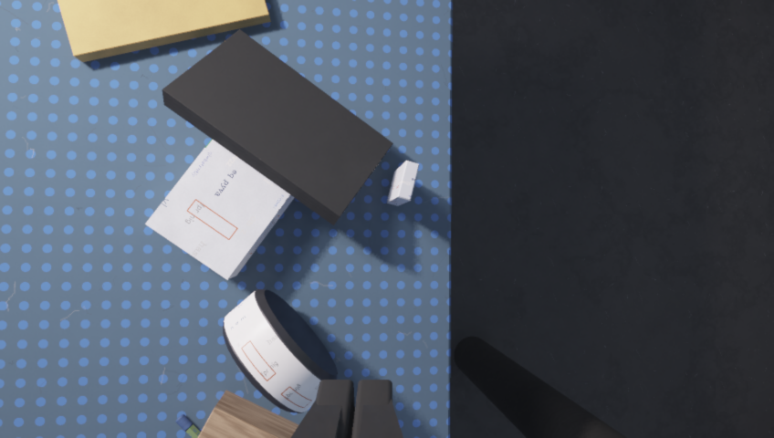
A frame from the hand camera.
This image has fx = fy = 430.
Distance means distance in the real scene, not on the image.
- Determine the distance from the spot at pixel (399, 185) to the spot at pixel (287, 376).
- 14 cm
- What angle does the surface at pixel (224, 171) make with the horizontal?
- 0°
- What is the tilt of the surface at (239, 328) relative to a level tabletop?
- 47°
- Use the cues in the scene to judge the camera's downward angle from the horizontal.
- 82°
